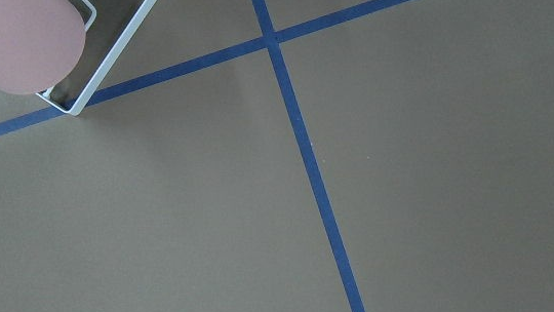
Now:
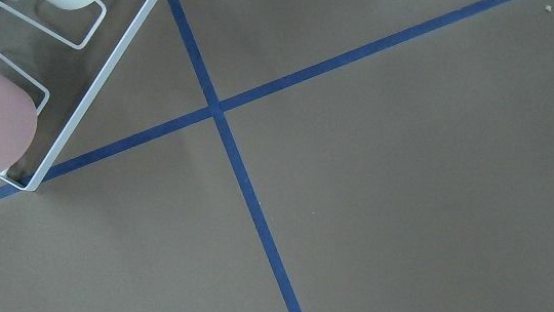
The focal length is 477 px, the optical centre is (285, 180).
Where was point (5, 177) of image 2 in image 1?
[48, 98]
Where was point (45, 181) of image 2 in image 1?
[89, 105]
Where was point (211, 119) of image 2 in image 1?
[265, 50]
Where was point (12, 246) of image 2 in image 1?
[54, 171]
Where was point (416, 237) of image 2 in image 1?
[475, 191]
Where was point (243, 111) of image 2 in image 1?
[300, 43]
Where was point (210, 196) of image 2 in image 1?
[260, 133]
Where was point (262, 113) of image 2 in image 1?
[320, 47]
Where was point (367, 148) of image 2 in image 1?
[431, 92]
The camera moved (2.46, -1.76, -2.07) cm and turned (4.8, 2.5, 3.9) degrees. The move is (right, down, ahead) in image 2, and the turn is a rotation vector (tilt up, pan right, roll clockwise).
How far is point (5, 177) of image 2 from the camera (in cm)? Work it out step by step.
Same point in image 1: (48, 98)
Lens distortion: small
With the camera's turn undone = (48, 98) rotated by (-4.8, -2.5, -3.9) degrees = (20, 154)
Shift in y = 154 - 177 = -23 px
Pixels from centre = 154 - 180 = -26 px
Depth = (focal length · move down - pixels from centre · move ahead) / shift = (477 · (-1.76) - (-26) · (-2.07)) / (-23) = (-839.52 - 53.82) / (-23) = -893.34 / (-23) = 38.8 cm
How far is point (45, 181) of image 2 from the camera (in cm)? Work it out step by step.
Same point in image 1: (89, 105)
Lens distortion: small
With the camera's turn undone = (89, 105) rotated by (-4.8, -2.5, -3.9) degrees = (63, 159)
Shift in y = 159 - 181 = -22 px
Pixels from centre = 159 - 180 = -21 px
Depth = (focal length · move down - pixels from centre · move ahead) / shift = (477 · (-1.76) - (-21) · (-2.07)) / (-22) = (-839.52 - 43.47) / (-22) = -882.99 / (-22) = 40.1 cm
